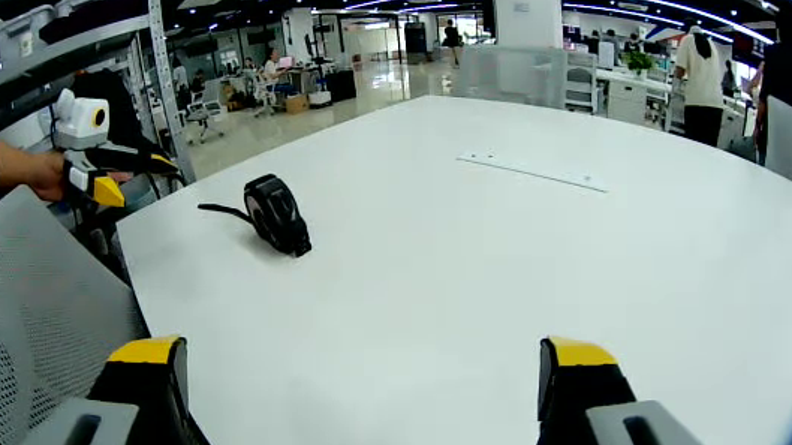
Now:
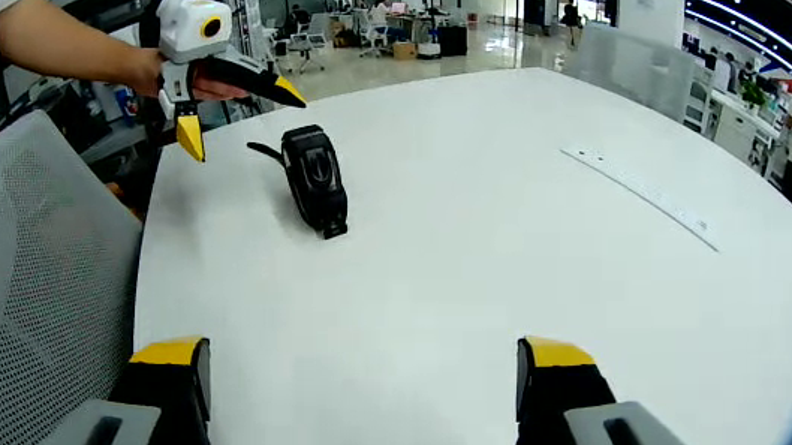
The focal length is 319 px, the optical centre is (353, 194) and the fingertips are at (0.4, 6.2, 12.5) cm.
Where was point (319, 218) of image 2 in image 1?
[290, 242]
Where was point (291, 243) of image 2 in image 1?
[270, 266]
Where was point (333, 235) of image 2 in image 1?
[302, 253]
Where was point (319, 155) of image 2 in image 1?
[282, 193]
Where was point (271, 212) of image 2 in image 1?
[243, 249]
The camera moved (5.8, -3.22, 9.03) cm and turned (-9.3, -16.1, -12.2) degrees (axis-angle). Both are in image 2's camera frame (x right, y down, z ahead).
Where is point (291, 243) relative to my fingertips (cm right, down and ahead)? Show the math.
In image 1: (270, 266)
Lens distortion: small
Corrected for the turn = (270, 266) rotated by (9.3, 16.1, 12.2) degrees = (355, 203)
Shift in x = 355 - 291 = 64 px
Pixels from centre = 355 - 353 = 2 px
Depth = (focal length × move right - pixels from centre × move ahead) / shift = (319 × 5.8 - 2 × 9.03) / 64 = (1850.2 - 18.06) / 64 = 1832.14 / 64 = 28.6 cm
Right of the camera ≈ -5.8 cm
Down from the camera ≈ 4.4 cm
Offset = (right, down, depth) - fingertips = (-5.8, 4.4, 28.6) - (0.4, 6.2, 12.5) = (-6.2, -1.8, 16.1) cm
Would the fingertips close on that exact spot? no
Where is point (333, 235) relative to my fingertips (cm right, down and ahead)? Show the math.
In image 1: (302, 253)
Lens distortion: small
Corrected for the turn = (302, 253) rotated by (9.3, 16.1, 12.2) degrees = (386, 198)
Shift in x = 386 - 333 = 53 px
Pixels from centre = 386 - 353 = 33 px
Depth = (focal length × move right - pixels from centre × move ahead) / shift = (319 × 5.8 - 33 × 9.03) / 53 = (1850.2 - 297.99) / 53 = 1552.21 / 53 = 29.3 cm
Right of the camera = (x - centre x) × depth / focal length = (333 - 353) × 29.3 / 319 = -1.8 cm
Down from the camera = (y - centre y) × depth / focal length = (235 - 194) × 29.3 / 319 = 3.8 cm
Offset = (right, down, depth) - fingertips = (-1.8, 3.8, 29.3) - (0.4, 6.2, 12.5) = (-2.2, -2.4, 16.8) cm
Would the fingertips close on that exact spot? no
